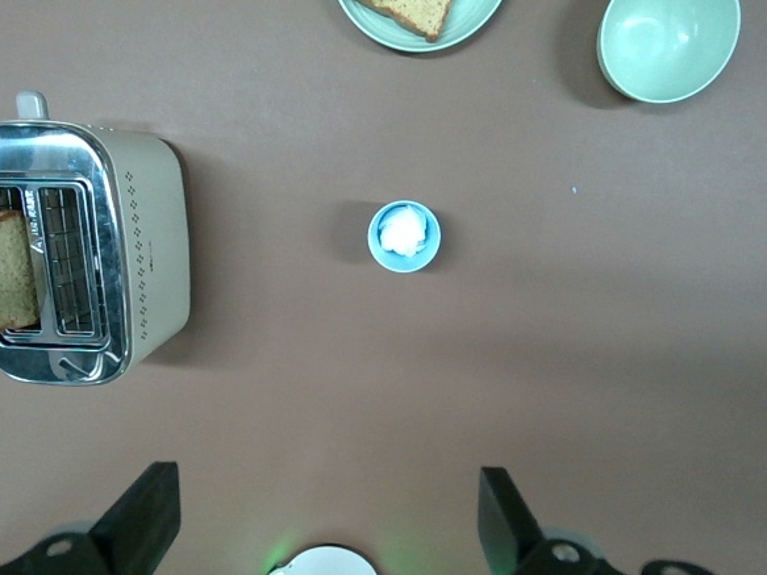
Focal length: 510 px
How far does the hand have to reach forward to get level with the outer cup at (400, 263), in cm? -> 41.3 cm
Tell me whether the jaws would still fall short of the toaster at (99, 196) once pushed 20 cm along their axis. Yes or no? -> yes
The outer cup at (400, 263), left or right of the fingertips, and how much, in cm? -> right: 5.3 cm
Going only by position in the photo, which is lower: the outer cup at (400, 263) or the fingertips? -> the fingertips
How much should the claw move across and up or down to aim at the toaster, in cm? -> left: 22.6 cm; up: 13.0 cm
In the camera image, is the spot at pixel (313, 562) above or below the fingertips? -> below
